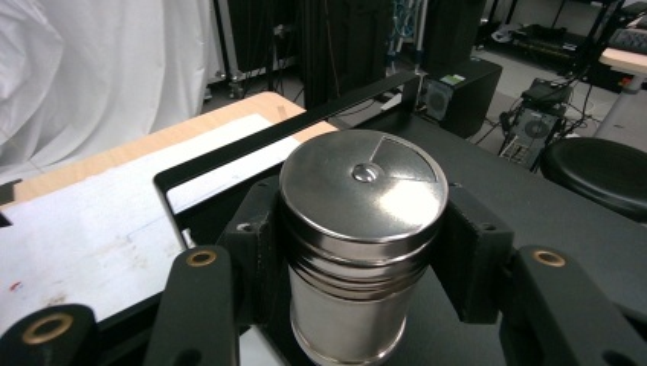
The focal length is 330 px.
Input: depth check: the spot at pixel (194, 121) vs the steel shaker located at (362, 244), which is farther
Output: spot at pixel (194, 121)
Input: For this image, determine the depth of the spot at pixel (5, 150). (Unit: centimetres)
Output: 131.5
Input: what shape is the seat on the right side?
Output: round, like a disc
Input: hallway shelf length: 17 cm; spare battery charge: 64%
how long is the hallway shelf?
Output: the hallway shelf is 17 cm long.
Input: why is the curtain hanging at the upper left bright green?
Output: it's actually white, not green.
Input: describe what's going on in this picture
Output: a black gripper is holding a shiny metal container over a dark surface, with a light wood tabletop partly covered in white beside it. behind that there's a white curtain on the left and a cluttered floor with computer gear and cables. a round black seat sits off to the right.
